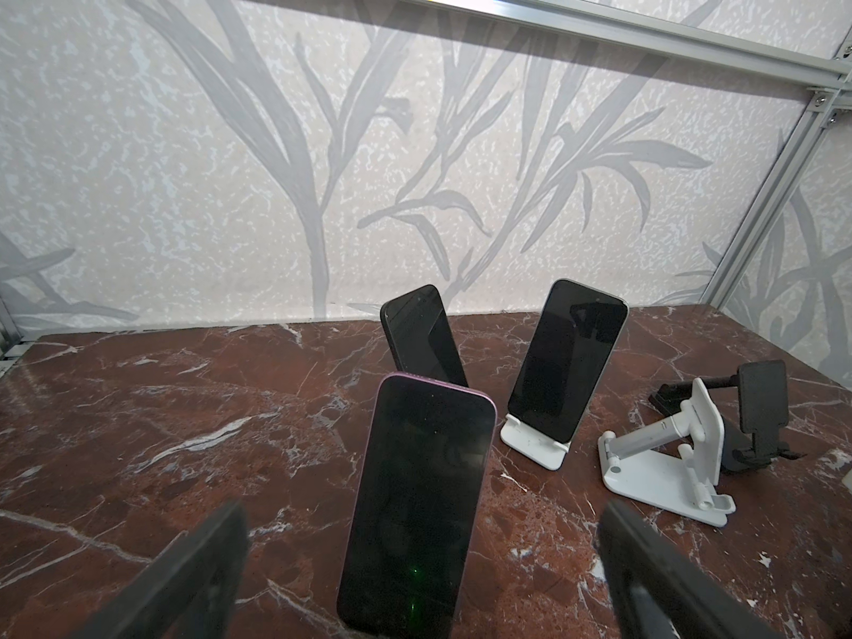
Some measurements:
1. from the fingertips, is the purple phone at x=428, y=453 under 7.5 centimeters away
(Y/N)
N.
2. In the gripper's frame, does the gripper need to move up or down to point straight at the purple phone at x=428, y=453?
Down.
